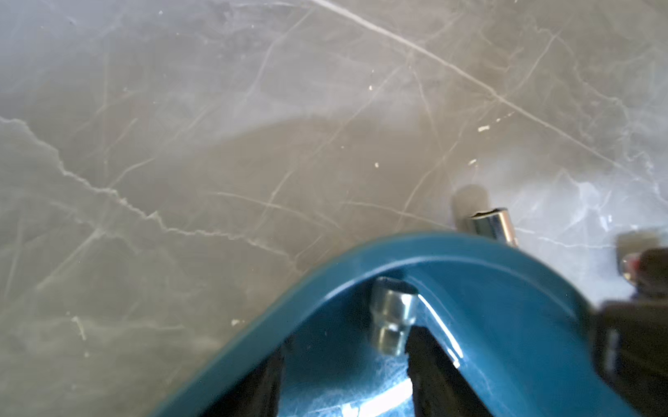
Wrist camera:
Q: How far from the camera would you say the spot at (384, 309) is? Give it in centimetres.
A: 10.4 centimetres
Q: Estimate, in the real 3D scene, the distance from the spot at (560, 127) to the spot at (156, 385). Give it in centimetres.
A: 20.6 centimetres
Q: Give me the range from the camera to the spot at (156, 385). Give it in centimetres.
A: 11.0 centimetres
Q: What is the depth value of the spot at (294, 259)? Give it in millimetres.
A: 116 millimetres
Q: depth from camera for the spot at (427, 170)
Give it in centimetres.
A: 12.3 centimetres
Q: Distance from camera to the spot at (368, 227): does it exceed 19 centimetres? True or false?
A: false
